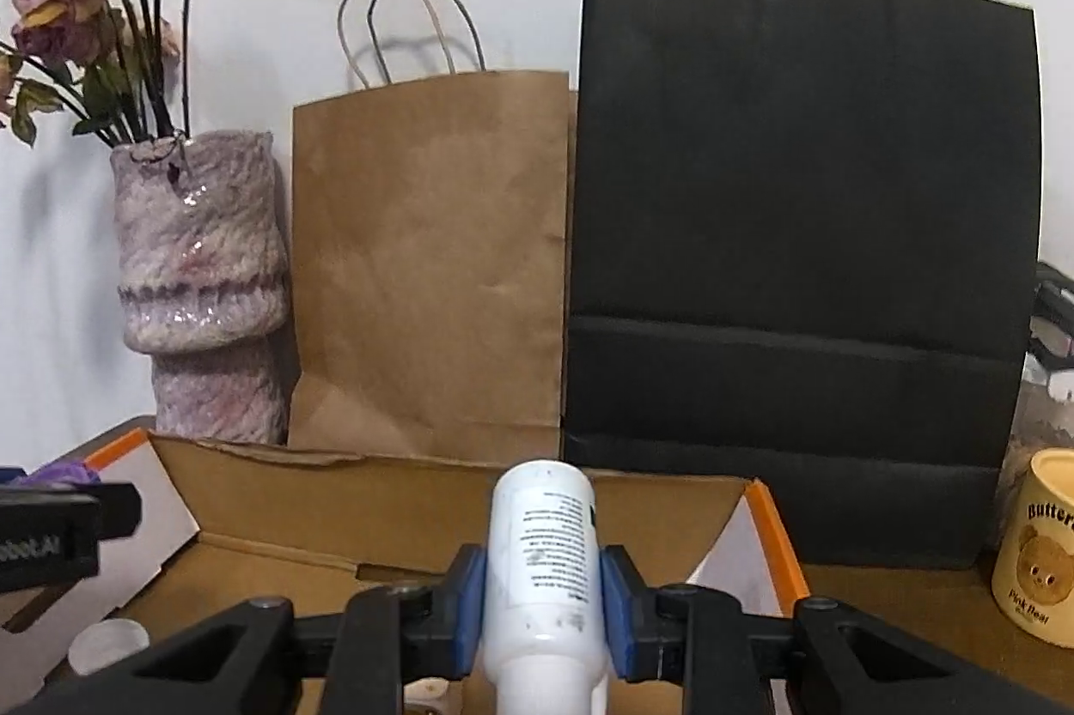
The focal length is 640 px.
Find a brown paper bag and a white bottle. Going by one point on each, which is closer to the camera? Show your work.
Brown paper bag: pixel (429, 190), depth: about 37.3 cm
White bottle: pixel (543, 643), depth: about 10.7 cm
Depths: 10.7 < 37.3
Closer: white bottle
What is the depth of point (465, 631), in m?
0.100
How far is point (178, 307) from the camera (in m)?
0.375
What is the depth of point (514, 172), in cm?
36.1
